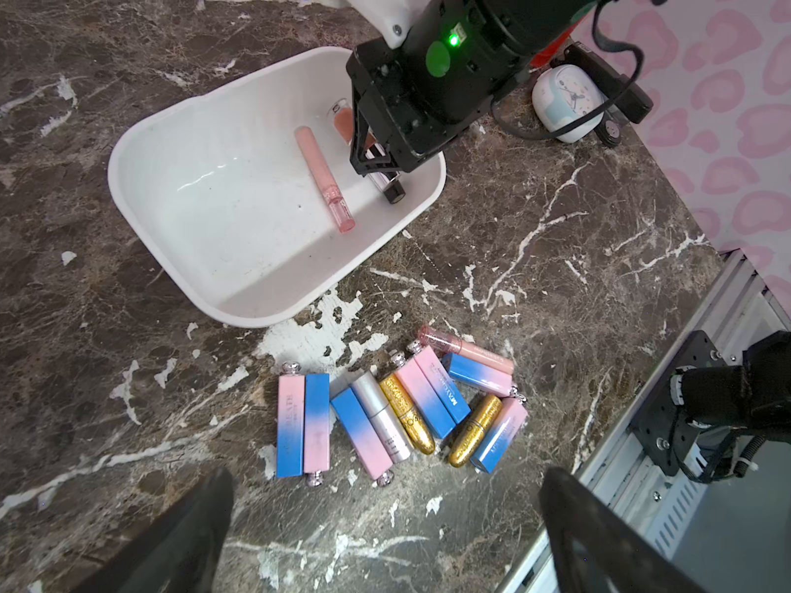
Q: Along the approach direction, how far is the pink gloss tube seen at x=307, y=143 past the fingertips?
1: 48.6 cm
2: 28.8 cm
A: 2
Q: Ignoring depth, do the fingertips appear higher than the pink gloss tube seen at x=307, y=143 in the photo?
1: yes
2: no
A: 2
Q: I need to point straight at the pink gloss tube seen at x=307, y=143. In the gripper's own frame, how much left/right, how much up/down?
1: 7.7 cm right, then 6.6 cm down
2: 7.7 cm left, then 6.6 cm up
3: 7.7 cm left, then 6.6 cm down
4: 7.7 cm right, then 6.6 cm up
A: 2
